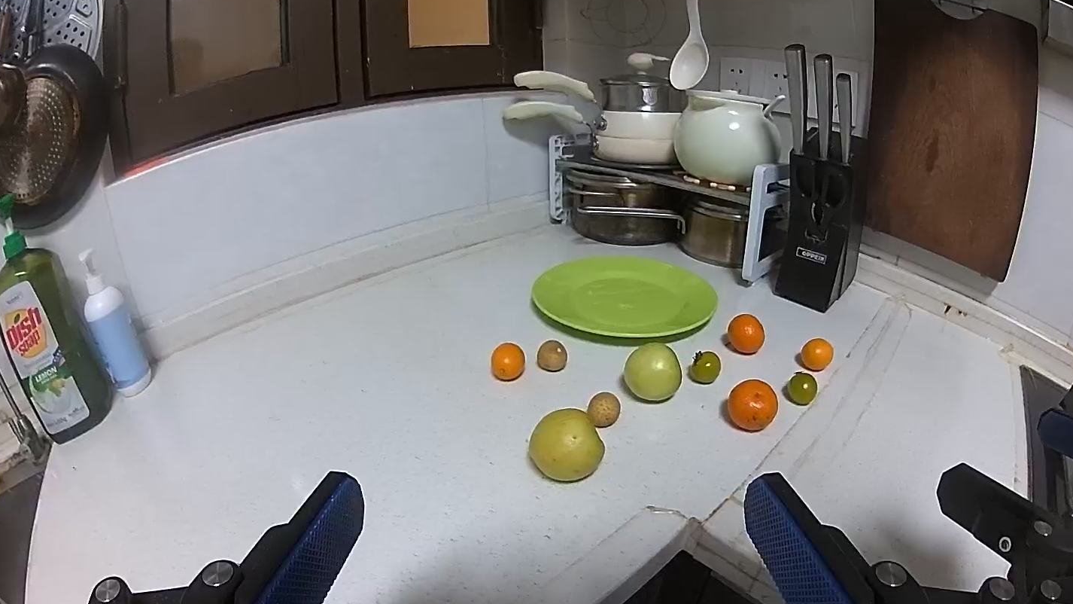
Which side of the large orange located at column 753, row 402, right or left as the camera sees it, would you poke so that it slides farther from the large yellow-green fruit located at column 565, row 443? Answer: left
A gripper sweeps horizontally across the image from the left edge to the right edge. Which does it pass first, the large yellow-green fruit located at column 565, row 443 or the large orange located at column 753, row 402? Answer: the large yellow-green fruit
